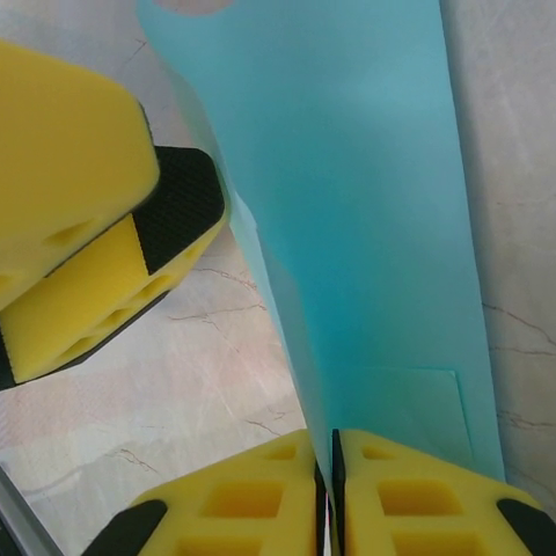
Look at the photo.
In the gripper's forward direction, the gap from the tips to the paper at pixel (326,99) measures 4.2 cm.
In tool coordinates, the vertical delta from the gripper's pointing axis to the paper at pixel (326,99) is 6.4 cm up.
